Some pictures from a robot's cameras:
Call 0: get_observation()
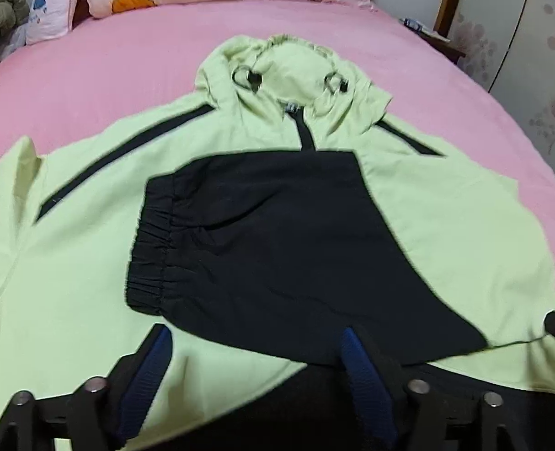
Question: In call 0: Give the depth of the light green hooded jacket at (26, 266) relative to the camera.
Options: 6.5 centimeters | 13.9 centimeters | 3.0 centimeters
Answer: 13.9 centimeters

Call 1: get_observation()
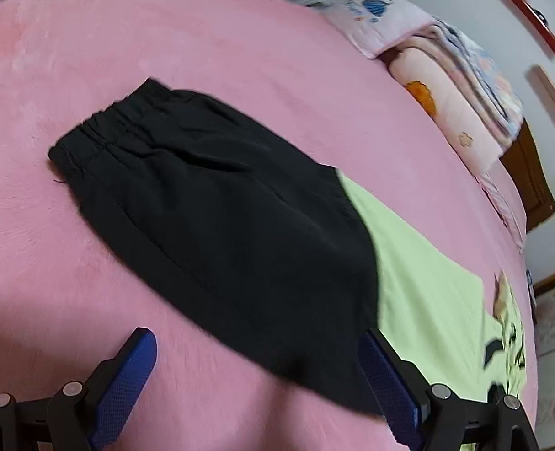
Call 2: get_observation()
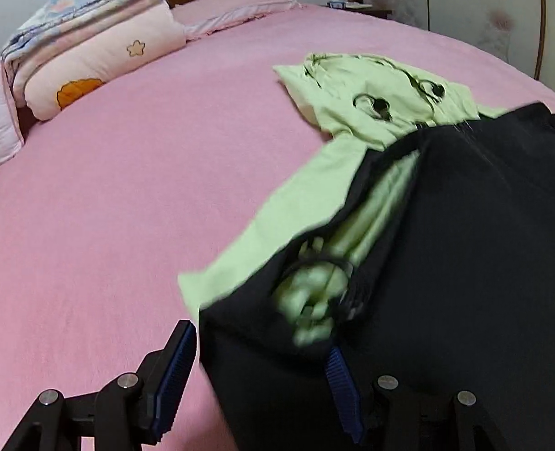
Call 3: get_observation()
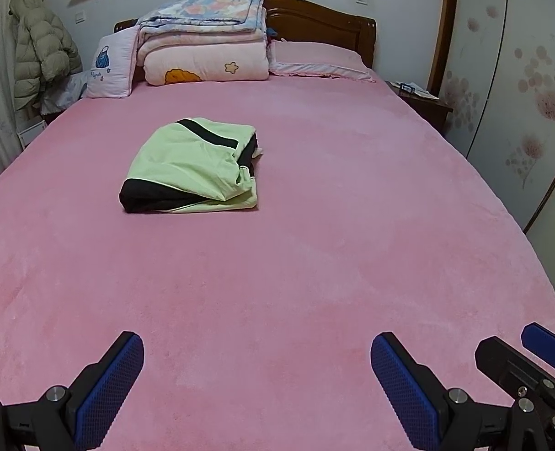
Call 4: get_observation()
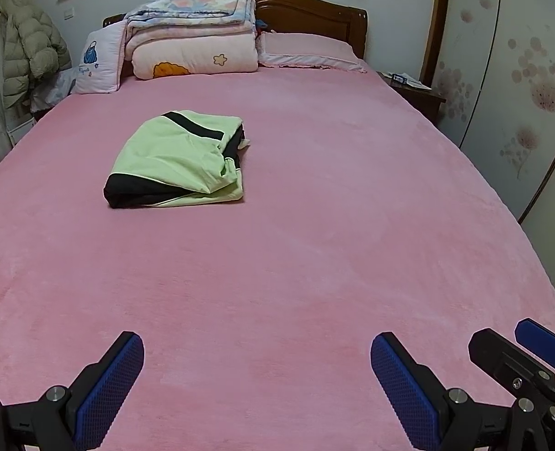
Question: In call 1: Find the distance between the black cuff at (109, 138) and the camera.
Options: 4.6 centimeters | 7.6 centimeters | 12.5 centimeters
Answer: 12.5 centimeters

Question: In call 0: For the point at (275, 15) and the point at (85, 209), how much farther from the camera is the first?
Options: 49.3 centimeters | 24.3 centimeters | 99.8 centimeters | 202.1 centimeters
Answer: 49.3 centimeters

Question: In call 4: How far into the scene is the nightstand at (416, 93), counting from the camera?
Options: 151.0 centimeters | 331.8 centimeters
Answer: 151.0 centimeters

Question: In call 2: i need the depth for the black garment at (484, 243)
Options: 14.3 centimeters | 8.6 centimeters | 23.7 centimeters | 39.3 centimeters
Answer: 14.3 centimeters

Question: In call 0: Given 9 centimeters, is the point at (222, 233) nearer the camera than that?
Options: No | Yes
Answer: No

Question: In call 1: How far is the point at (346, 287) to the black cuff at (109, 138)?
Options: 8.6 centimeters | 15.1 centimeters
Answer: 15.1 centimeters

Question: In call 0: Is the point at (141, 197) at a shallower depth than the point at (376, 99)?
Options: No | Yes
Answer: Yes

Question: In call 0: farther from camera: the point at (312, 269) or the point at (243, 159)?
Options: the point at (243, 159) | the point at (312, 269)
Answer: the point at (243, 159)

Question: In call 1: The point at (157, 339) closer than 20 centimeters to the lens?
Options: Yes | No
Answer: Yes

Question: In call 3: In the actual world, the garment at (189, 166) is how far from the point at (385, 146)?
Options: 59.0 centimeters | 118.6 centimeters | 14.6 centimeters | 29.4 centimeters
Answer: 59.0 centimeters

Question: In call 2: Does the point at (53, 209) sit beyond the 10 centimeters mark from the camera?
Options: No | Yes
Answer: Yes

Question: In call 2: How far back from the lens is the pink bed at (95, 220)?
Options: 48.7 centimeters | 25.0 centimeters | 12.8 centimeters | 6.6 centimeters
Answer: 25.0 centimeters

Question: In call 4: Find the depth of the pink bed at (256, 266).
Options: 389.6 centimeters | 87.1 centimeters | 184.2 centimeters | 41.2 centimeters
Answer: 41.2 centimeters

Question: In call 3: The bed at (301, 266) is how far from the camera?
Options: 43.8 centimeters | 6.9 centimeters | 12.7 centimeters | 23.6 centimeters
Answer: 43.8 centimeters

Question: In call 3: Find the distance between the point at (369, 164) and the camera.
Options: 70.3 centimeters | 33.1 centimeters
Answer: 70.3 centimeters

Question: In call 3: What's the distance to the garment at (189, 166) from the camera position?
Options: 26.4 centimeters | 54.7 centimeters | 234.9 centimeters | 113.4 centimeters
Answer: 54.7 centimeters

